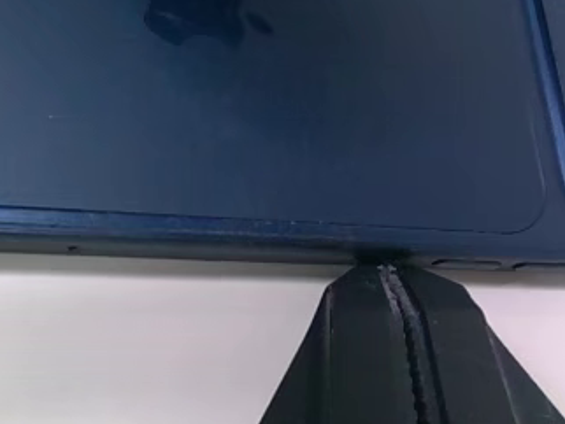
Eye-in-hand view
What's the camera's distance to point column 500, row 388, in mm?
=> Roughly 64 millimeters.
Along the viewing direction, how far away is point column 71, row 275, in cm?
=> Estimated at 9 centimeters.
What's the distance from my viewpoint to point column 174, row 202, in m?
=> Its depth is about 0.09 meters.
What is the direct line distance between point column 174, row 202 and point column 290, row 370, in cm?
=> About 3 centimeters, straight-line.
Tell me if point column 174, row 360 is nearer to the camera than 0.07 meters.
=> No
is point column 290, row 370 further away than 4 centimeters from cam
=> Yes
